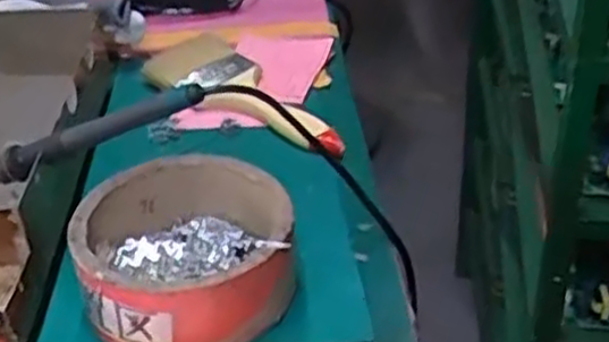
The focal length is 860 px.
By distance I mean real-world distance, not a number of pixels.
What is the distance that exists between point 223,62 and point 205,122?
0.066 m

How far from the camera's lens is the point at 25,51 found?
67.2cm

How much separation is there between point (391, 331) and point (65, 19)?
36.7cm

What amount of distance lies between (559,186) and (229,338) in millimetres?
392

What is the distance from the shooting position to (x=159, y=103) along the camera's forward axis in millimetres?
479

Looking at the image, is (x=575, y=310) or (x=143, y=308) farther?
(x=575, y=310)

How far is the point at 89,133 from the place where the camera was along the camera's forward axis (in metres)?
0.499

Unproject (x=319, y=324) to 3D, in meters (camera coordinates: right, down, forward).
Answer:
(0.008, 0.084, 0.471)

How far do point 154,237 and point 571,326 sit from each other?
0.429 m

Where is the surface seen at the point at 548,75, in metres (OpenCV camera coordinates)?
(0.236, -0.093, 0.843)

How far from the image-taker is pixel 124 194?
507 millimetres

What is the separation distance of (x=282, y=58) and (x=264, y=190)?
0.789ft

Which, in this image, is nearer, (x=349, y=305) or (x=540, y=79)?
(x=349, y=305)

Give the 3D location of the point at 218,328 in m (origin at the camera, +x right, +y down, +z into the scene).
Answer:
(-0.045, 0.082, 0.446)

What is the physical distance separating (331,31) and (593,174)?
25.1 cm

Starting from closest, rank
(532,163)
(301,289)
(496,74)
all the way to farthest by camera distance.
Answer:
(301,289) < (532,163) < (496,74)

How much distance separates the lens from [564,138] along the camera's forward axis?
26.73 inches

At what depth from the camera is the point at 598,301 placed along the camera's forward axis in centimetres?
78.3

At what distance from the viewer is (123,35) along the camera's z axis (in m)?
0.716

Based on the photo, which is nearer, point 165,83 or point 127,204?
point 127,204

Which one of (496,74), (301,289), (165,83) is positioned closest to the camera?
(301,289)

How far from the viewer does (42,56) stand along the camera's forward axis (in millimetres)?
671

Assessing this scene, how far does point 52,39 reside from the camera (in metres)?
0.666
